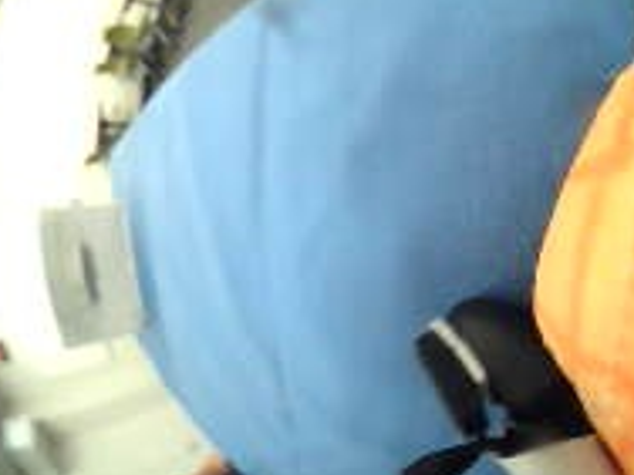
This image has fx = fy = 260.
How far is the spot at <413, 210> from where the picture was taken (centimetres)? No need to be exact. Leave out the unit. 8
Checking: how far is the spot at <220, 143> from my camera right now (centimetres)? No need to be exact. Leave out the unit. 16
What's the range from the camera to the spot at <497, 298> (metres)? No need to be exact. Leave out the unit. 0.07
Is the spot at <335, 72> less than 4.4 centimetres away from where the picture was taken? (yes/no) No
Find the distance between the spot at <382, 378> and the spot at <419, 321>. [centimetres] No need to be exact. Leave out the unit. 4
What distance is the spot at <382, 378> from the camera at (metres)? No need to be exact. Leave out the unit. 0.11
